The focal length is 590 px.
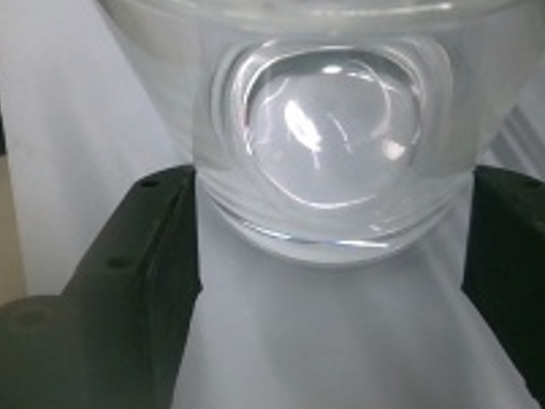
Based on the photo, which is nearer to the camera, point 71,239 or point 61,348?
point 61,348

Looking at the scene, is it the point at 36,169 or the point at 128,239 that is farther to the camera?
the point at 36,169

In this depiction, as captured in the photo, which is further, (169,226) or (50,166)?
(50,166)

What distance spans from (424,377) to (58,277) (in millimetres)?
81

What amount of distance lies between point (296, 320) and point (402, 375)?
0.079 feet

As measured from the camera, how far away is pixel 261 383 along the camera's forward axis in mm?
123

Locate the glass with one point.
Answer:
(324, 134)

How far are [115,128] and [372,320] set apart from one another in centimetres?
8.1

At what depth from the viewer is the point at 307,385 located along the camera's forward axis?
0.122 m

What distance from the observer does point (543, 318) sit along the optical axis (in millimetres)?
76

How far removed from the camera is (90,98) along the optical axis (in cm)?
15.7

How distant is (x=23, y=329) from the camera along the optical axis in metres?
0.066

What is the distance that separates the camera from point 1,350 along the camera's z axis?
0.207 ft

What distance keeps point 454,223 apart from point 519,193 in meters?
0.031

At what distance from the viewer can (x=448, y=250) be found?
116 millimetres

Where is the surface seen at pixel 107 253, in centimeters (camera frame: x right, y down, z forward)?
(-2.1, 0.6, 7.6)

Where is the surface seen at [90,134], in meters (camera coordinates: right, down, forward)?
(-0.047, -0.018, 0.152)

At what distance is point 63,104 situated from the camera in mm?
157
